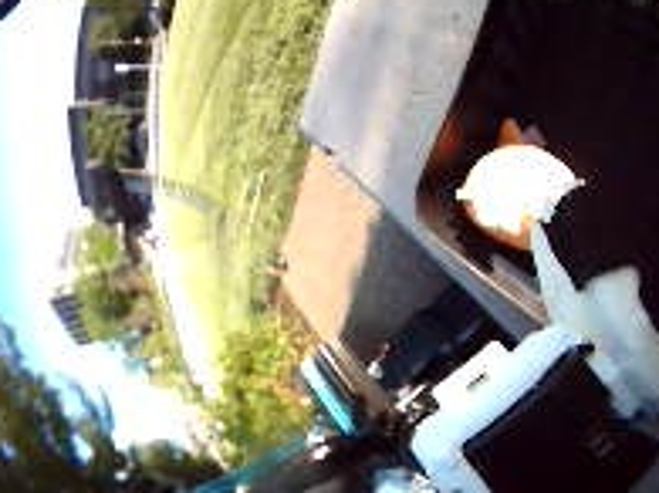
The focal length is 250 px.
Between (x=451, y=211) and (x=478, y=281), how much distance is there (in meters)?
0.17

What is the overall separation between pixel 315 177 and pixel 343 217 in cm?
32.2

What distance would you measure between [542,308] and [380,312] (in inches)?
48.12

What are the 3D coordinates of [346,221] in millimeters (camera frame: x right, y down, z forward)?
(91, -136, 1391)

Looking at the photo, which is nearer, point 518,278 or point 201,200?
point 518,278

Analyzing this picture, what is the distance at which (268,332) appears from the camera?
85.80 inches

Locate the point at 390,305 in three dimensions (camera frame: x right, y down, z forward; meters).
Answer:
(0.308, 0.310, 1.295)

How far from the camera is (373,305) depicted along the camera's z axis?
139.8 centimetres

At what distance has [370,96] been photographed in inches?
16.13

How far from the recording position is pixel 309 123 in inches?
22.51

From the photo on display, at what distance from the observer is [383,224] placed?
3.885ft

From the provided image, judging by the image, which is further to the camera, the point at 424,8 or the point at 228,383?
the point at 228,383

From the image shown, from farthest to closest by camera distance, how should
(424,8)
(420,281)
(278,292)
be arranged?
1. (278,292)
2. (420,281)
3. (424,8)

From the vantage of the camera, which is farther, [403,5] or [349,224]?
[349,224]

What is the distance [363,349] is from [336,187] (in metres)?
1.01

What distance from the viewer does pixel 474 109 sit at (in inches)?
7.90

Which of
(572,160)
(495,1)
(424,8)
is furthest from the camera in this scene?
(424,8)

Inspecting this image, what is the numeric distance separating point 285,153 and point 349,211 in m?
0.69

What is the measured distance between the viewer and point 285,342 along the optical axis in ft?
7.01

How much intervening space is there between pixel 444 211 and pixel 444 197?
0.02 meters

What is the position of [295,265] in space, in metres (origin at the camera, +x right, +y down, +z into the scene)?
(-0.260, 0.145, 1.981)

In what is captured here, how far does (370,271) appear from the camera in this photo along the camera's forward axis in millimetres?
1344

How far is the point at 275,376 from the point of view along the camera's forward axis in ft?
6.30
